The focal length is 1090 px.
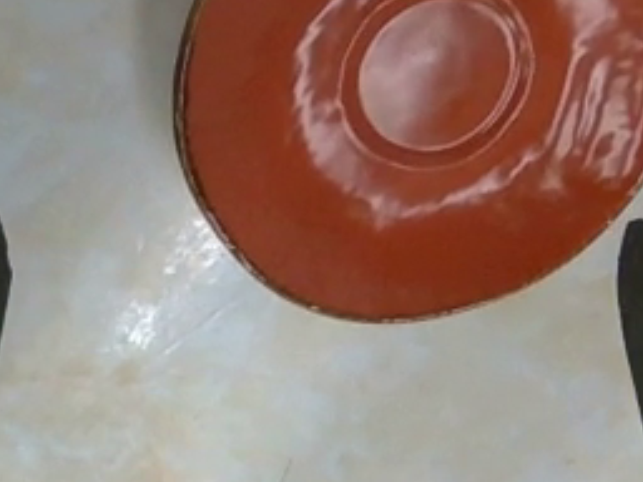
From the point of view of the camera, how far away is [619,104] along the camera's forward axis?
251 mm

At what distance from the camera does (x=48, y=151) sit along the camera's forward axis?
23.7 centimetres

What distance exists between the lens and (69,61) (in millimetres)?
228

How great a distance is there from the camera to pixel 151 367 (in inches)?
10.71

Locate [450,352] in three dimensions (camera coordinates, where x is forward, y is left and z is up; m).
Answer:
(0.295, -0.034, -0.029)

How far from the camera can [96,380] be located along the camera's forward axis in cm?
26.9

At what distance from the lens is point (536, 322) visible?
29.8cm

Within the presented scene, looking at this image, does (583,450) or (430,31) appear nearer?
(430,31)

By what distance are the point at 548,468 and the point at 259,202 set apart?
5.53 inches

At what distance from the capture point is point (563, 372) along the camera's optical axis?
0.31 m

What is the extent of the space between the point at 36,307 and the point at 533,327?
13.1 cm

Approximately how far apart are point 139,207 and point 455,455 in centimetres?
12.2

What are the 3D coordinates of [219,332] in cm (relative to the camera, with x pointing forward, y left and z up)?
(27.2, 2.5, -2.2)

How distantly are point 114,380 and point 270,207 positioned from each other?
66mm

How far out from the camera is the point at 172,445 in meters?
0.29

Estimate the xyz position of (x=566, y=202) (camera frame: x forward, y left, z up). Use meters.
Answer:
(0.261, -0.058, 0.010)

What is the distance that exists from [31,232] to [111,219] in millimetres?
18

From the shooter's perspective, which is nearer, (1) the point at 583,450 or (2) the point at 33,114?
(2) the point at 33,114

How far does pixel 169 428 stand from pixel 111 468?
1.8 centimetres

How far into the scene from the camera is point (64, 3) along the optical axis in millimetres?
222
